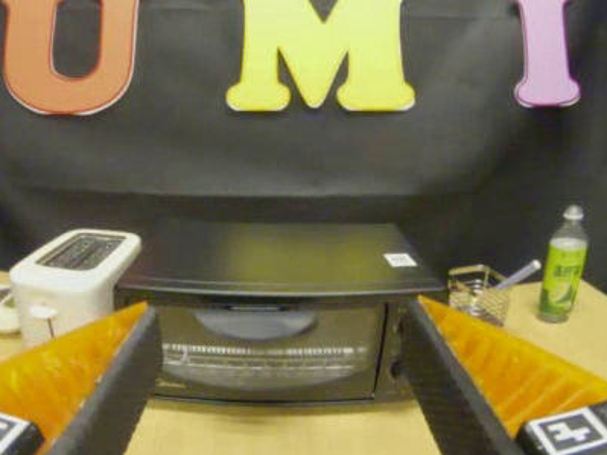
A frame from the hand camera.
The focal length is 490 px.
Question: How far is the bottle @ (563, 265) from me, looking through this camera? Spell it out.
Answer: Twenty-six inches

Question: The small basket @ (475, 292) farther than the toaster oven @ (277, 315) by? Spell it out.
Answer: Eight inches

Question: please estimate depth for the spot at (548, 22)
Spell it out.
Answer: Thirty-three inches

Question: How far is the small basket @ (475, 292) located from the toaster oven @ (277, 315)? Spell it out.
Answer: Thirteen inches

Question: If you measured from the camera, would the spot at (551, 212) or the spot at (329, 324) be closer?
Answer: The spot at (329, 324)

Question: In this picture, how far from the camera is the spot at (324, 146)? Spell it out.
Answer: Thirty-four inches

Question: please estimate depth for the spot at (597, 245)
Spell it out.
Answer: Thirty-nine inches

